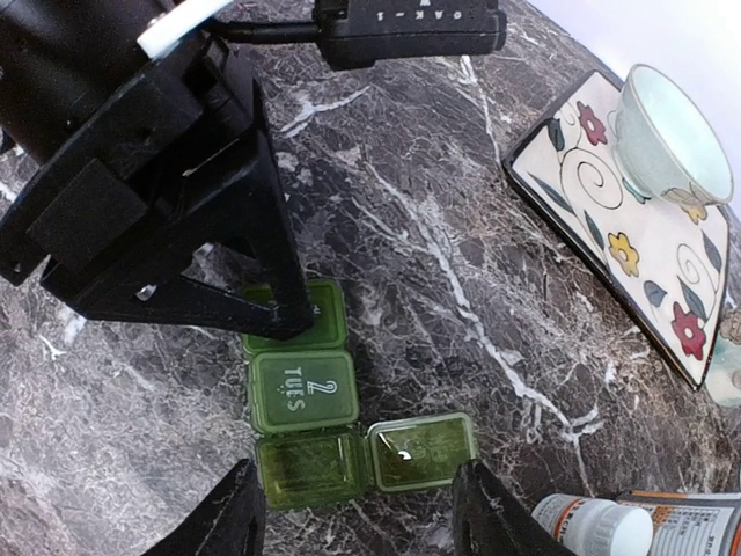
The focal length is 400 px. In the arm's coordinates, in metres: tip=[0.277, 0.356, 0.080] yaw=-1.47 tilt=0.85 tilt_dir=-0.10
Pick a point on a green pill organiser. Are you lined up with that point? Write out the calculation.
Green pill organiser: pixel (325, 468)
Where the gripper would land if lowered vertically: (331, 464)
Gap right in the image ~ -0.001 m
Gap up in the image ~ -0.002 m
Image right, in the arm's axes = (cos(yaw), sin(yaw)) = (cos(-1.47), sin(-1.47)) = (0.101, -0.995)
Image up, in the arm's axes = (-sin(yaw), cos(yaw)) = (0.995, 0.101)
Move = gap right * image right + gap up * image up = -0.001 * (0.101, -0.995) + (-0.002) * (0.995, 0.101) = (-0.002, 0.001) m
Target = tip + move = (0.277, 0.356) + (-0.002, 0.001) = (0.275, 0.357) m
Distance to move = sqrt((-0.002)**2 + 0.001**2) = 0.002 m
Lined up (within 0.02 m)? 0.002 < 0.02, so yes
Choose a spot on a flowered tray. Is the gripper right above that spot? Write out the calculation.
Flowered tray: pixel (660, 254)
Where the gripper would land if lowered vertically: (331, 464)
Gap right in the image ~ 0.241 m
Gap up in the image ~ 0.116 m
Image right, in the arm's axes = (cos(yaw), sin(yaw)) = (cos(-1.47), sin(-1.47)) = (0.101, -0.995)
Image up, in the arm's axes = (-sin(yaw), cos(yaw)) = (0.995, 0.101)
Move = gap right * image right + gap up * image up = 0.241 * (0.101, -0.995) + 0.116 * (0.995, 0.101) = (0.140, -0.228) m
Target = tip + move = (0.277, 0.356) + (0.140, -0.228) = (0.417, 0.128) m
Distance to move = sqrt(0.140**2 + (-0.228)**2) = 0.268 m
Lined up (within 0.02 m)? 0.268 >= 0.02, so no
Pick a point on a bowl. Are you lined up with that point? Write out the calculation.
Bowl: pixel (669, 156)
Where the gripper would land if lowered vertically: (331, 464)
Gap right in the image ~ 0.194 m
Gap up in the image ~ 0.150 m
Image right, in the arm's axes = (cos(yaw), sin(yaw)) = (cos(-1.47), sin(-1.47)) = (0.101, -0.995)
Image up, in the arm's axes = (-sin(yaw), cos(yaw)) = (0.995, 0.101)
Move = gap right * image right + gap up * image up = 0.194 * (0.101, -0.995) + 0.150 * (0.995, 0.101) = (0.169, -0.178) m
Target = tip + move = (0.277, 0.356) + (0.169, -0.178) = (0.446, 0.178) m
Distance to move = sqrt(0.169**2 + (-0.178)**2) = 0.245 m
Lined up (within 0.02 m)? 0.245 >= 0.02, so no
